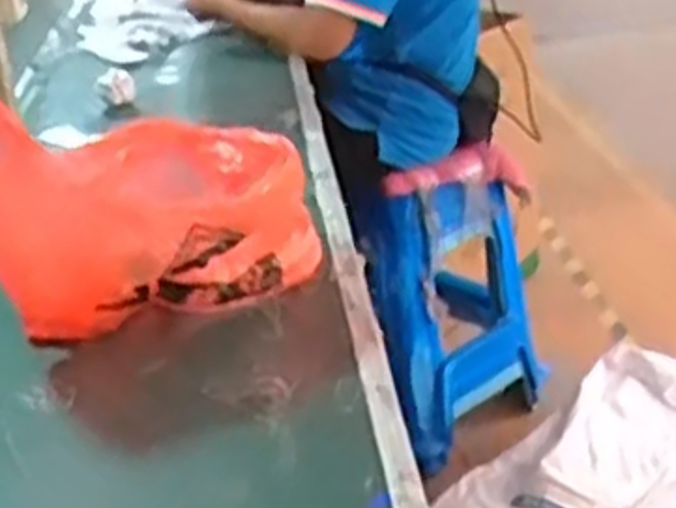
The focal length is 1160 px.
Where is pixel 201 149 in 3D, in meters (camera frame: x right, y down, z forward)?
(-0.124, -0.095, 1.062)

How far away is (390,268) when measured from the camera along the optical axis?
1780 mm

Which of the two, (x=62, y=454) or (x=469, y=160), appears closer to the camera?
(x=62, y=454)

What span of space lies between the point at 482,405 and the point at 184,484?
4.083 feet

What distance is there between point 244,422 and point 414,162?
105.0 centimetres

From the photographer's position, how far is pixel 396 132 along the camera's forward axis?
176.7 cm

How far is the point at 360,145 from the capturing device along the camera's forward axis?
1.739 metres

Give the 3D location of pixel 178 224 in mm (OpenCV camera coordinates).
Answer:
(-115, -22, 854)

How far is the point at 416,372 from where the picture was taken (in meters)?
1.829

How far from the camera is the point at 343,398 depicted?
0.806 meters

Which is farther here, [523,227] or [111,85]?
[523,227]

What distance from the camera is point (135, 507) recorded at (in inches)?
28.87

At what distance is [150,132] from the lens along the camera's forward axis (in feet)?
3.498

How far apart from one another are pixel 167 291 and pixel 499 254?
1.108 m

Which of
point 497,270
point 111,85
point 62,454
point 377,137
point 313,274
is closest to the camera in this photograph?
point 62,454

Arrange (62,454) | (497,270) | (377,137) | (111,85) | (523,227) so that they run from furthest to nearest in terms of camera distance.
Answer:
(523,227), (497,270), (377,137), (111,85), (62,454)

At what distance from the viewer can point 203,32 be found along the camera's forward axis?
5.917ft

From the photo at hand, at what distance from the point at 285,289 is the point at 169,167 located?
175 mm

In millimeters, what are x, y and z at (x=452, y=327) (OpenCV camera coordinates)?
(225, 144, 2277)

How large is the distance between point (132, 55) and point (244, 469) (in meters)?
1.105

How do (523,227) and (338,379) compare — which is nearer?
(338,379)

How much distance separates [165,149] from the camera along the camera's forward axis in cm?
106.8

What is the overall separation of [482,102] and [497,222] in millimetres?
199
